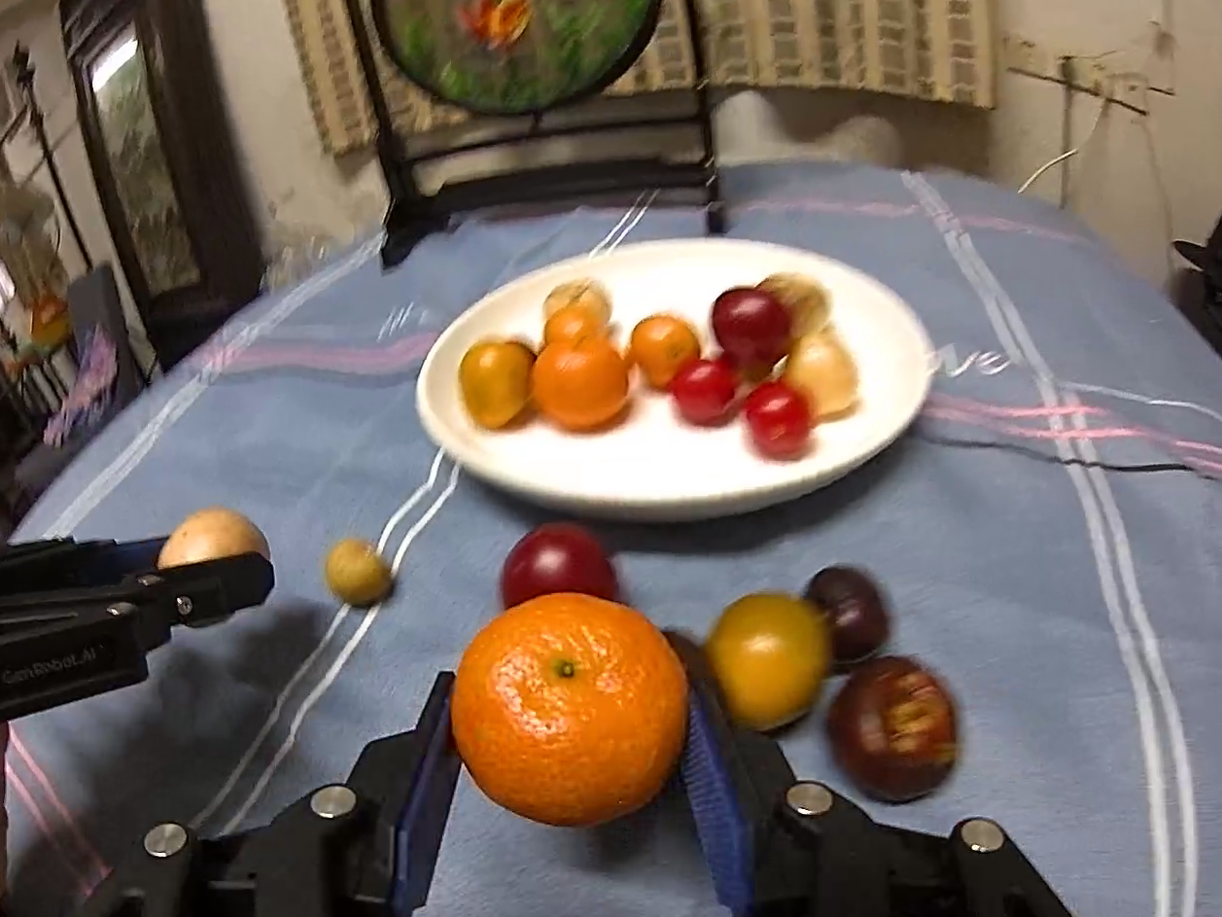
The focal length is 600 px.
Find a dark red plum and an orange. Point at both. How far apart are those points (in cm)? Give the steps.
Dark red plum: at (558, 565), depth ≈ 18.2 cm
Orange: at (569, 708), depth ≈ 9.4 cm
Difference in the image plane ≈ 1.9 cm
Depth difference = 18.2 - 9.4 = 8.8 cm
Total distance = √(difference in the image plane² + depth difference²) = √(1.9² + 8.8²) = 9.0 cm
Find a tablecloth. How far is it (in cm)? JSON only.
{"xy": [1068, 728], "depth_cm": 13.5}
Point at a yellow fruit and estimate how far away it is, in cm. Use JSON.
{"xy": [766, 660], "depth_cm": 14.8}
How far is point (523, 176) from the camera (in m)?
0.547
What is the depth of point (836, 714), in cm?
14.7
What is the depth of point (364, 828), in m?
0.073
